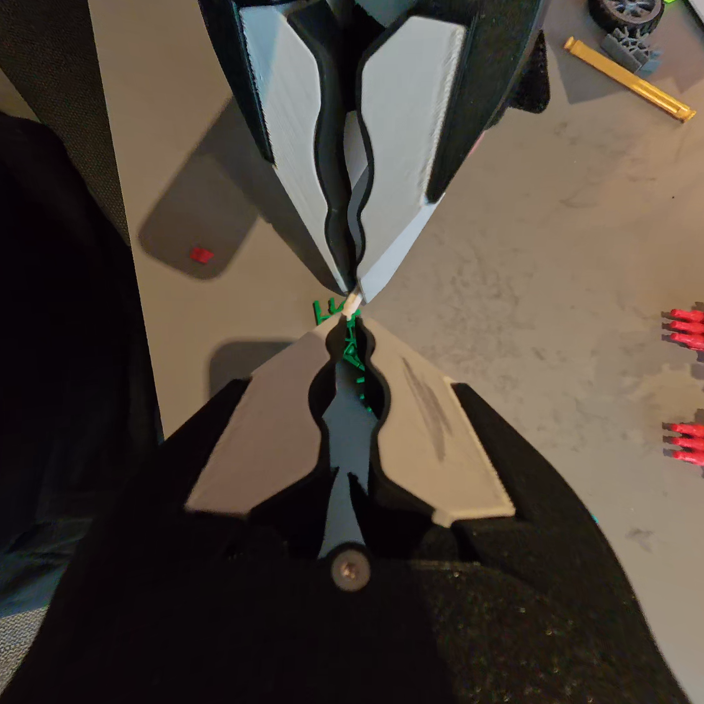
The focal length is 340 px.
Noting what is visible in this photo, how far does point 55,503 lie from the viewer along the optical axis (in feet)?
0.651

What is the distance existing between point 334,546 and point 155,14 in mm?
307

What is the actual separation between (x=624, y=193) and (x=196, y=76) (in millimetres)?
252

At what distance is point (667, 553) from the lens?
15.3 centimetres

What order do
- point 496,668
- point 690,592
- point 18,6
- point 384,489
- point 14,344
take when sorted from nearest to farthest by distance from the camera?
point 496,668 → point 384,489 → point 690,592 → point 14,344 → point 18,6

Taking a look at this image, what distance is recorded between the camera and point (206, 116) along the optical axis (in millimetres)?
188

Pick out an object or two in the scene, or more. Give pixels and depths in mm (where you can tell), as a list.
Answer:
- yellow rod (627, 78): 203 mm
- black wheel (627, 1): 215 mm
- green spoked connector (349, 346)

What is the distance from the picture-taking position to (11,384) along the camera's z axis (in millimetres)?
171

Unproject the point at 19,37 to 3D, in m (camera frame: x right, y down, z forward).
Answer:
(-0.234, -0.222, 0.240)

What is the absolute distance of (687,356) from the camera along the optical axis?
0.173 metres

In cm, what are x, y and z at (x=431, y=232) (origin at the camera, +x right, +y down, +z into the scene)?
(4.3, -6.4, 18.1)

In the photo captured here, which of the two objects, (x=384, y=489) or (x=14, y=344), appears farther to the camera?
(x=14, y=344)

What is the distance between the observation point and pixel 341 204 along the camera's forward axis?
0.421 feet

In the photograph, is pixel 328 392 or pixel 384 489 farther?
pixel 328 392

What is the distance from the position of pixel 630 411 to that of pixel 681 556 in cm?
6.6

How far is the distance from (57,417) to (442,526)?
22.5 cm

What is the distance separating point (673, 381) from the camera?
17.0 centimetres

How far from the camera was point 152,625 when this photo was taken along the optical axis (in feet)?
0.148
